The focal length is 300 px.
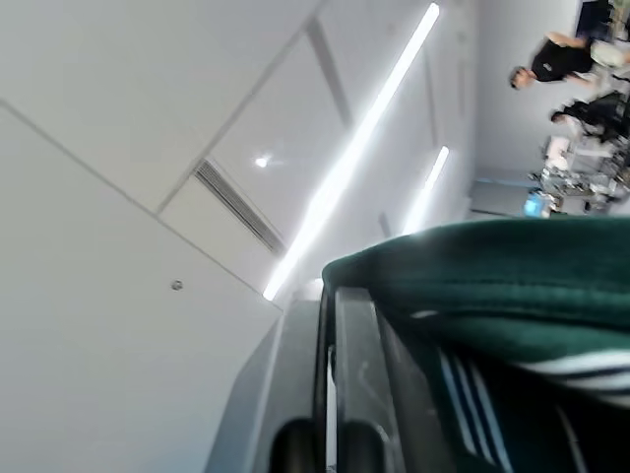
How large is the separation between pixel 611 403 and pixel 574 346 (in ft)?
0.056

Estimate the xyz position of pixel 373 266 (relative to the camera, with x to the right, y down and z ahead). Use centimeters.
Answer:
(1.7, 0.3, 9.7)

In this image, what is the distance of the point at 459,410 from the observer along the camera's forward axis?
0.297 feet

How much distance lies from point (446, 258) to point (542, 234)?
1.05 inches

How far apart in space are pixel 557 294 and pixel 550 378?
2.4 centimetres

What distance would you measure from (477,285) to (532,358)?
24 millimetres

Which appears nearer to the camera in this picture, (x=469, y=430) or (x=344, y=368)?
(x=344, y=368)

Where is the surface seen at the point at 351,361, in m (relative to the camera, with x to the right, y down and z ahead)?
(0.006, 0.022, 0.062)

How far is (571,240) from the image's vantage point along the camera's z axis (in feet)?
0.273

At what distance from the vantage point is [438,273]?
9.1 centimetres

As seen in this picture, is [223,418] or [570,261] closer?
[223,418]

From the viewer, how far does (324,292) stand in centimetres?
8.3

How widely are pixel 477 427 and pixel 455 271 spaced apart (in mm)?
47

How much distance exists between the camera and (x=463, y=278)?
0.291 ft

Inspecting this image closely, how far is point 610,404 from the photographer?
0.257ft

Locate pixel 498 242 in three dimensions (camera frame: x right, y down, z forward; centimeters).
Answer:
(5.2, -0.4, 8.8)

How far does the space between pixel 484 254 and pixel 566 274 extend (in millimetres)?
21

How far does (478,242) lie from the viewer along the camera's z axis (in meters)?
0.089

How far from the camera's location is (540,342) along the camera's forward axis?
0.272 ft

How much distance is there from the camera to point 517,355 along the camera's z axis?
85mm

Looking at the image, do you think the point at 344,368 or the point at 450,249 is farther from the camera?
the point at 450,249
